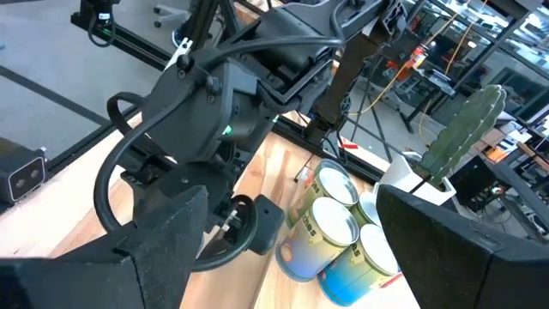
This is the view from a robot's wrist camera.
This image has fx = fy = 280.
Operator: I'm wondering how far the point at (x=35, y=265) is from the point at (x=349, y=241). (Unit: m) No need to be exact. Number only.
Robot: 0.3
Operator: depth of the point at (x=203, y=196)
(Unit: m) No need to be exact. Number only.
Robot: 0.1
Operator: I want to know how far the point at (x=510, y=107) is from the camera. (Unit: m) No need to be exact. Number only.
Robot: 4.1
